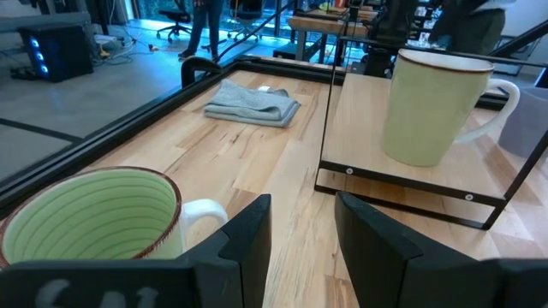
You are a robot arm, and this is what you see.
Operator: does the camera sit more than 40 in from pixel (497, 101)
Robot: no
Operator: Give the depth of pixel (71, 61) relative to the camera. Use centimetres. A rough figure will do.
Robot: approx. 292 cm
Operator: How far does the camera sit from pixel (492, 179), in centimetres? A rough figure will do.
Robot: approx. 32 cm
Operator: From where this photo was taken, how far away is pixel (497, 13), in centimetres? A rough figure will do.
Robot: approx. 174 cm
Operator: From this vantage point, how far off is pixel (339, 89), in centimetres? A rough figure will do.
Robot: approx. 69 cm
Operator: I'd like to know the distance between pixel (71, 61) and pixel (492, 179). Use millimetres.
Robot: approx. 3718 mm
